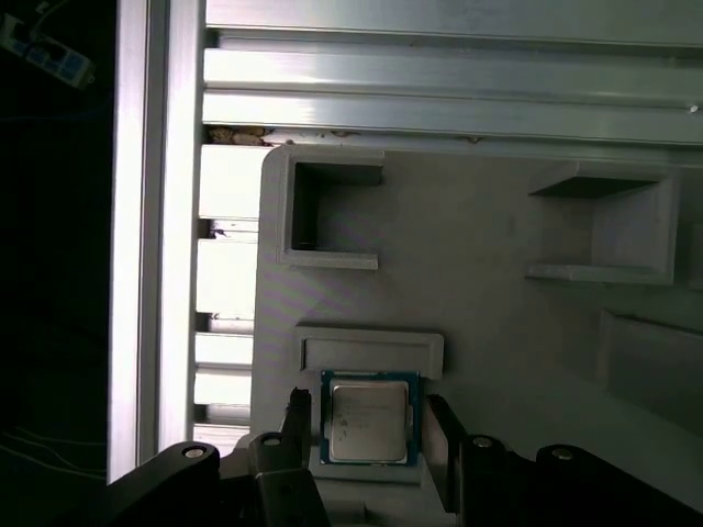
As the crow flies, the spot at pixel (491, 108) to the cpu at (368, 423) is 5.4 in.
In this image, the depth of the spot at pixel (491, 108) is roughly 7.1 in.
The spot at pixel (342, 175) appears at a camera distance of 6.3 in.
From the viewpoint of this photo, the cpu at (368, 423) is 6.5 in away.
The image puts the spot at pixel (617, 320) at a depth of 6.7 in.
